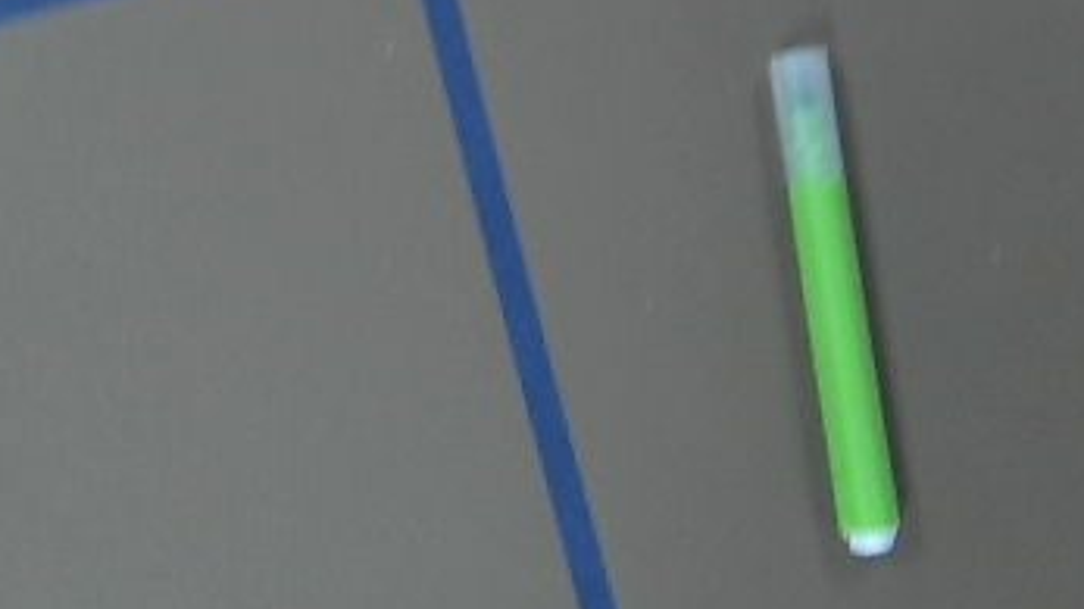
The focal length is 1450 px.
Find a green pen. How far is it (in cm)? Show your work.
Position in the image: (804, 85)
Endpoints: (796, 47), (874, 553)
Size in pixels = sqrt((874 - 796)^2 + (553 - 47)^2) = 512 px
Actual size ≈ 14.0 cm
Distance = focal length * actual size / size in pixels = 1450 * 14.0 / 512 = 39.6 cm
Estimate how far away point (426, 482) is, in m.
0.412
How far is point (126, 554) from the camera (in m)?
0.416
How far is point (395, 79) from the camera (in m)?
0.419
